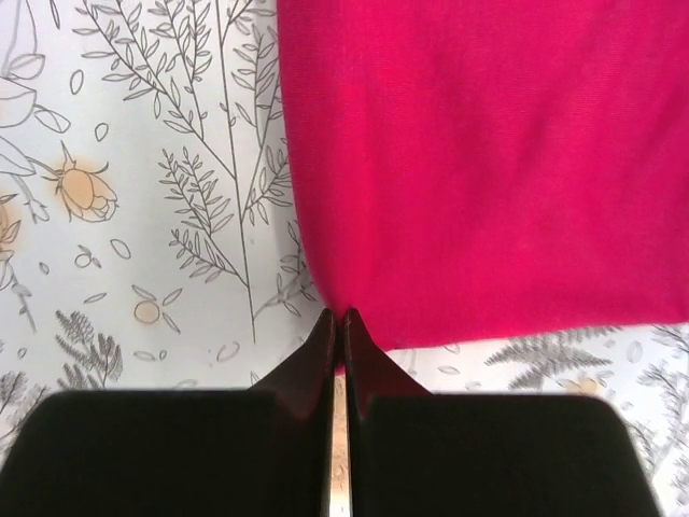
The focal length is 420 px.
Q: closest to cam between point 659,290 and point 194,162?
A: point 194,162
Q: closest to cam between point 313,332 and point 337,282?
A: point 313,332
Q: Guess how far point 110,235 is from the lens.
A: 14.7 cm
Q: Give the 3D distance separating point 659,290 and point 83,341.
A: 23.4 cm
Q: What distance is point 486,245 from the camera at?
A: 16.2 cm
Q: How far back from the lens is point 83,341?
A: 15.8 cm
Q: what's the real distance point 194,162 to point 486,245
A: 11.0 cm
